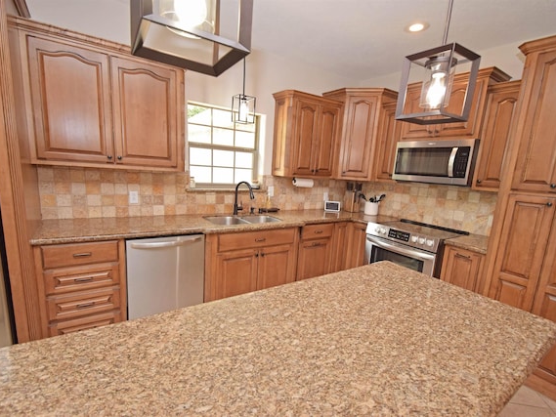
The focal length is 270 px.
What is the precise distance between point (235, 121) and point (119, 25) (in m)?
1.15

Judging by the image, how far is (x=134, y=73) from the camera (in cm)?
202

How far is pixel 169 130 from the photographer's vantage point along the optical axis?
2202mm

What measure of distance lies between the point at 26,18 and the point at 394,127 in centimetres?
311

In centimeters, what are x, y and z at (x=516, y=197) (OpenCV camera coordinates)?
(163, -7, 188)

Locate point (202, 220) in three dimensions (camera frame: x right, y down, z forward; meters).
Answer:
(-0.69, 0.11, 2.51)

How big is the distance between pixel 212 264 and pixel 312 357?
5.54ft

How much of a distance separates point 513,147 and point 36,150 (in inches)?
126

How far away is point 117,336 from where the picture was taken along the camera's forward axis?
2.52 feet

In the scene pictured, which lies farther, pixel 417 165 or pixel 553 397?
pixel 417 165

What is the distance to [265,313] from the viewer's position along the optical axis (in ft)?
3.07

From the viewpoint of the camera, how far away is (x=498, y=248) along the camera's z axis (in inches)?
78.0

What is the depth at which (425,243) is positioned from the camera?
2.43 m

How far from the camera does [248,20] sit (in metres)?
0.73

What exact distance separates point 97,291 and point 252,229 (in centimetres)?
122

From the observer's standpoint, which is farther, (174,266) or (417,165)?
(417,165)

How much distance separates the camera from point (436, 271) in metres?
2.37

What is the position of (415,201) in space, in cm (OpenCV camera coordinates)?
(157, -8, 314)

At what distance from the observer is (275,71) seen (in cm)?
302

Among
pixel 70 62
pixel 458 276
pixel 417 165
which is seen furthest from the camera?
pixel 417 165

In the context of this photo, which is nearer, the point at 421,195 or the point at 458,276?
the point at 458,276

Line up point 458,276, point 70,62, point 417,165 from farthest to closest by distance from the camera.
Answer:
point 417,165 → point 458,276 → point 70,62

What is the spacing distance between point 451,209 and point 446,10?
177 cm
